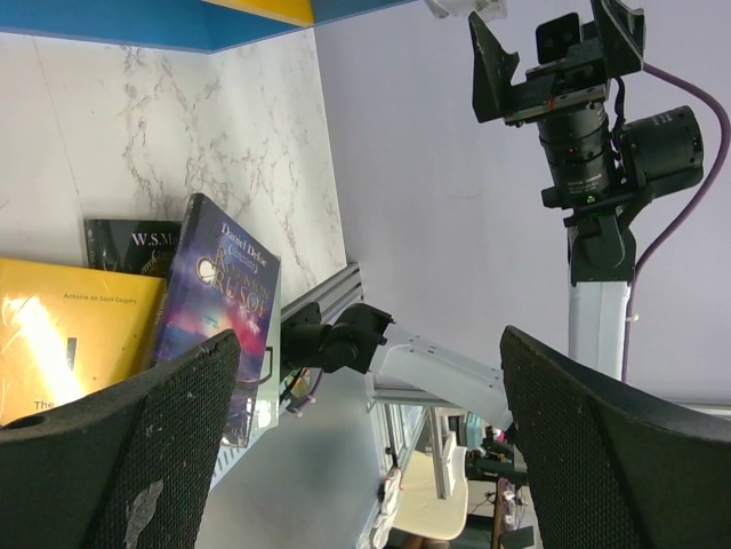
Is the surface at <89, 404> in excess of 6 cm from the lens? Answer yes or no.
yes

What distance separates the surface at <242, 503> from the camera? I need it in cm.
54.0

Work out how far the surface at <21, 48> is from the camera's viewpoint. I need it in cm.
32.8

